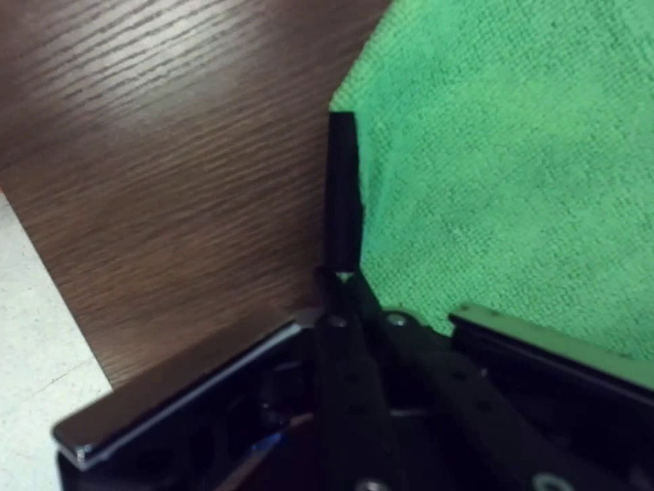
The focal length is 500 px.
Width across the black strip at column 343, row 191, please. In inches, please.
0.5 inches
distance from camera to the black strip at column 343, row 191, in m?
0.164 meters
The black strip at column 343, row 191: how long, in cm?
5.4 centimeters
